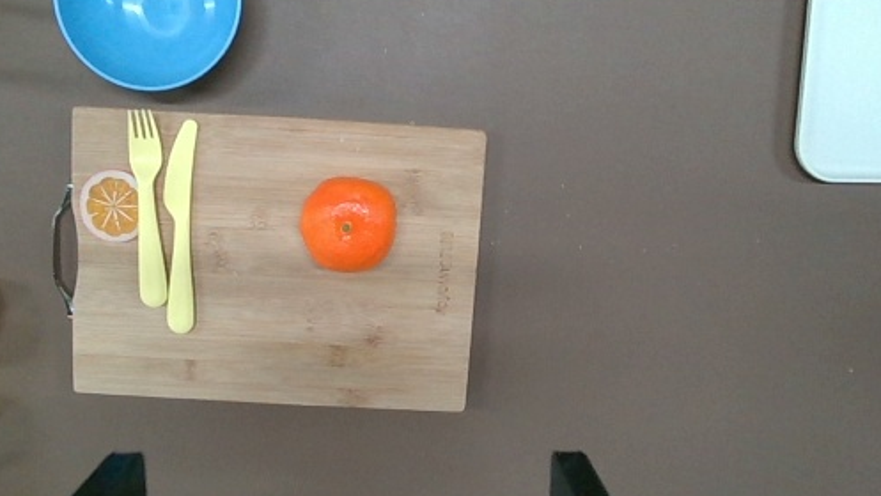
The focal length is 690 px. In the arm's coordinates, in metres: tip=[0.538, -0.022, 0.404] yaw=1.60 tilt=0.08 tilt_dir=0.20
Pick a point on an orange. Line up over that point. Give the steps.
Orange: at (350, 209)
Going straight down, the gripper lands at: (373, 213)
Error right in the picture ≈ -0.017 m
Error up in the picture ≈ 0.004 m
Picture right, in the arm's axes = (cos(yaw), sin(yaw)) = (cos(1.60), sin(1.60)) = (-0.029, 1.000)
Picture up, in the arm's axes = (-sin(yaw), cos(yaw)) = (-1.000, -0.029)
Move = error right × picture right + error up × picture up = -0.017 × (-0.029, 1.000) + 0.004 × (-1.000, -0.029) = (-0.004, -0.017) m
New position = tip + move = (0.538, -0.022) + (-0.004, -0.017) = (0.534, -0.039) m
Distance to move = √((-0.004)² + (-0.017)²) = 0.017 m
Lined up already (within 0.02 m)? 0.017 < 0.02, so yes
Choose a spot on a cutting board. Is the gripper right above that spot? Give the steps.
Cutting board: at (291, 332)
Going straight down, the gripper lands at: (373, 213)
Error right in the picture ≈ -0.071 m
Error up in the picture ≈ -0.105 m
Picture right, in the arm's axes = (cos(yaw), sin(yaw)) = (cos(1.60), sin(1.60)) = (-0.029, 1.000)
Picture up, in the arm's axes = (-sin(yaw), cos(yaw)) = (-1.000, -0.029)
Move = error right × picture right + error up × picture up = -0.071 × (-0.029, 1.000) + (-0.105) × (-1.000, -0.029) = (0.107, -0.068) m
New position = tip + move = (0.538, -0.022) + (0.107, -0.068) = (0.645, -0.090) m
Distance to move = √(0.107² + (-0.068)²) = 0.127 m
Lined up (within 0.02 m)? 0.127 ≥ 0.02, so no
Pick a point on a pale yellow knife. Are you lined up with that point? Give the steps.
Pale yellow knife: at (181, 163)
Going straight down, the gripper lands at: (373, 213)
Error right in the picture ≈ -0.152 m
Error up in the picture ≈ 0.036 m
Picture right, in the arm's axes = (cos(yaw), sin(yaw)) = (cos(1.60), sin(1.60)) = (-0.029, 1.000)
Picture up, in the arm's axes = (-sin(yaw), cos(yaw)) = (-1.000, -0.029)
Move = error right × picture right + error up × picture up = -0.152 × (-0.029, 1.000) + 0.036 × (-1.000, -0.029) = (-0.032, -0.153) m
New position = tip + move = (0.538, -0.022) + (-0.032, -0.153) = (0.506, -0.175) m
Distance to move = √((-0.032)² + (-0.153)²) = 0.156 m
Lined up (within 0.02 m)? 0.156 ≥ 0.02, so no
